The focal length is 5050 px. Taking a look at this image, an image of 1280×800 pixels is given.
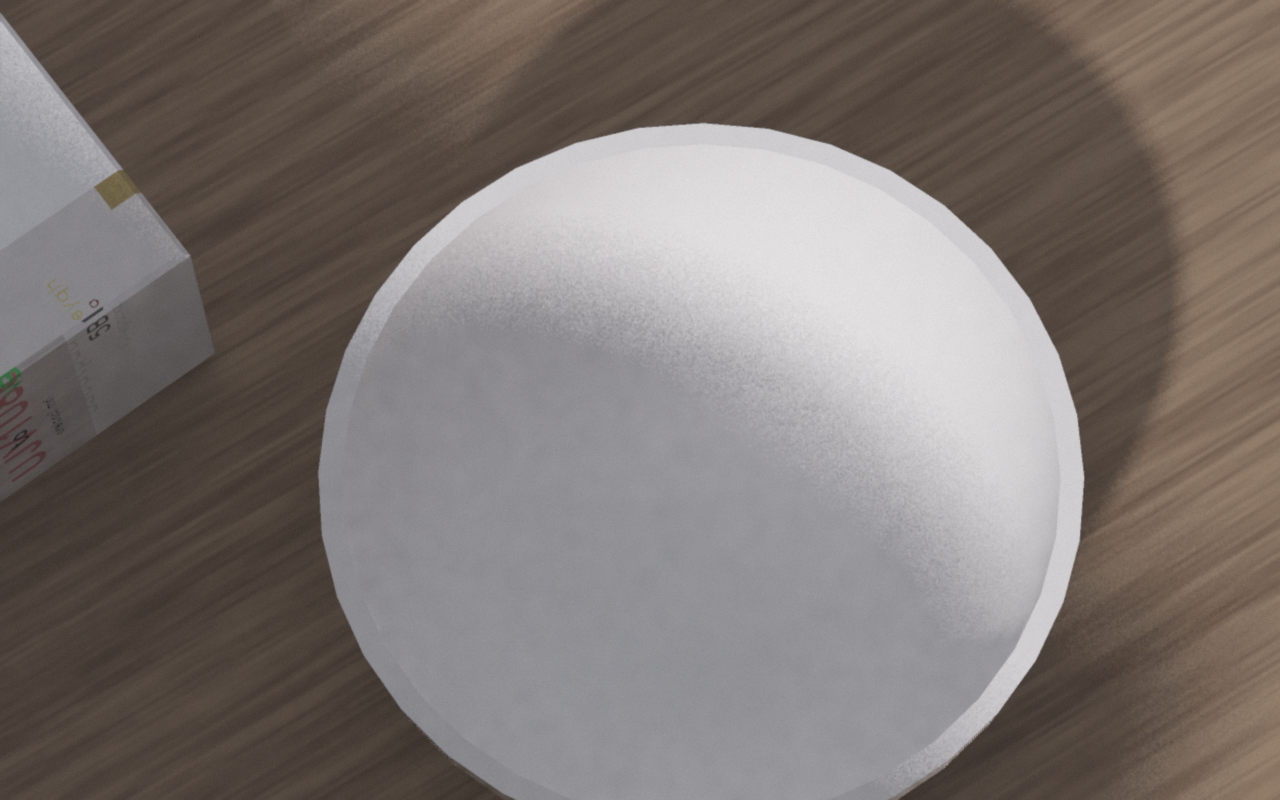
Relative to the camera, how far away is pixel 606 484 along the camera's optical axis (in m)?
0.681

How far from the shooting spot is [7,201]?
0.660 m

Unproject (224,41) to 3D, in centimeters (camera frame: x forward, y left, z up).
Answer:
(70.9, 5.8, 5.0)

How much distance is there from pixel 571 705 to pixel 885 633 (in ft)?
0.141

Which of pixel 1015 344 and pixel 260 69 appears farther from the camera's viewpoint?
pixel 260 69

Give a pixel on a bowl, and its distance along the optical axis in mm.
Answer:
[701, 476], 681 mm

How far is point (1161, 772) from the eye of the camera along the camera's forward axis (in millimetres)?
670

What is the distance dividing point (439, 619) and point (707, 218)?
0.065 meters

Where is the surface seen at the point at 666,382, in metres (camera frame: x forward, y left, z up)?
(0.686, -0.004, 0.002)

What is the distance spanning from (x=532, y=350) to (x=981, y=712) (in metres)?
0.085

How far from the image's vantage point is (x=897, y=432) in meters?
0.680

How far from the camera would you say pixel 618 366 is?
0.686 m

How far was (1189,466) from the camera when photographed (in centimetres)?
68.5

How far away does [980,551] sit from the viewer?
668mm

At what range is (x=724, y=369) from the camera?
68.7 centimetres

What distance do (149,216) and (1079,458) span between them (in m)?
0.125
